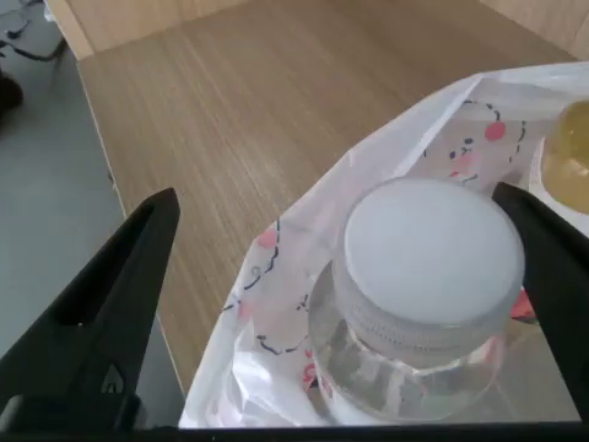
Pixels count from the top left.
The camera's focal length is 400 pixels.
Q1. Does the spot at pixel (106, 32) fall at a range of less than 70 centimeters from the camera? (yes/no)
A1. Yes

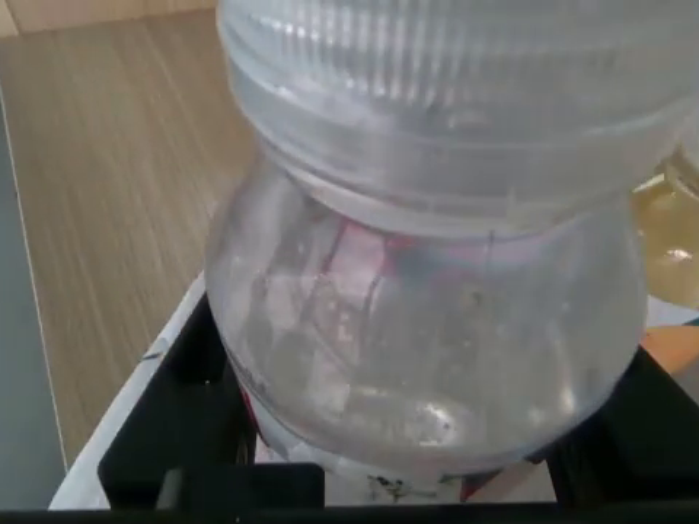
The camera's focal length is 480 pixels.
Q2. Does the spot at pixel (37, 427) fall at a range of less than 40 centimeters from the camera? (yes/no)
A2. No

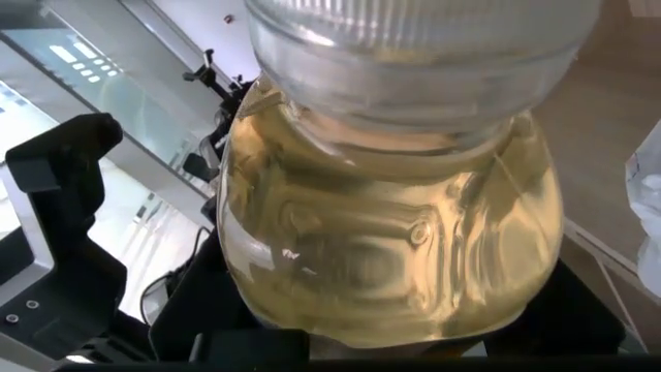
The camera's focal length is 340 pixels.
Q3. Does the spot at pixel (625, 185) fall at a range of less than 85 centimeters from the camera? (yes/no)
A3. Yes

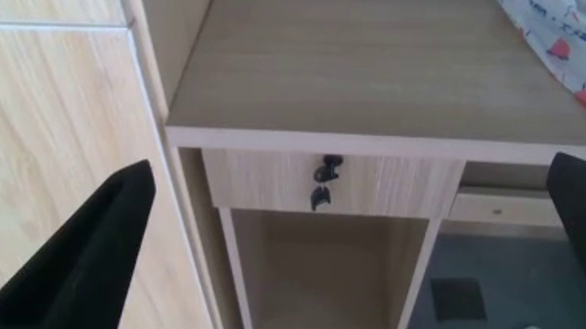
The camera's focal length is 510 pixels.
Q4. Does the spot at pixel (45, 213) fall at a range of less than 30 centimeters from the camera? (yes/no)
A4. No

